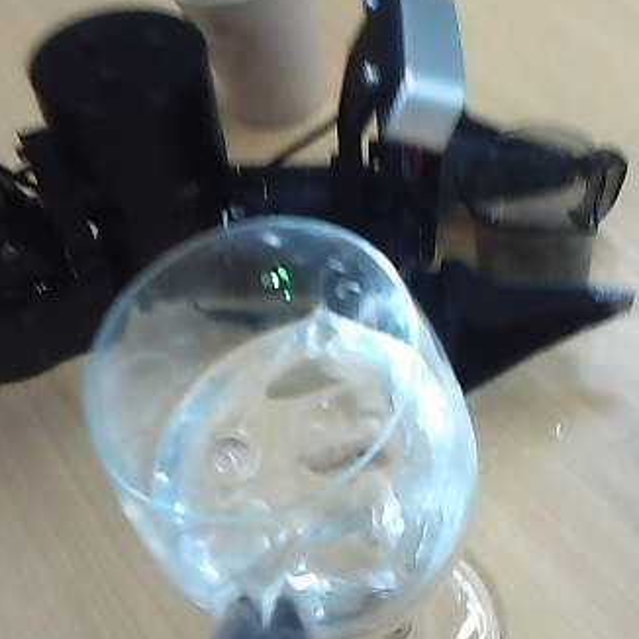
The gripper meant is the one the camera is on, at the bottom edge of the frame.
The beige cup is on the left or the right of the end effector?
Aligning the TCP with the beige cup requires a shift to the left.
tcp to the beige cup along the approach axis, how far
Along the gripper's pointing direction, the beige cup lies ahead of the fingertips by 357 millimetres.
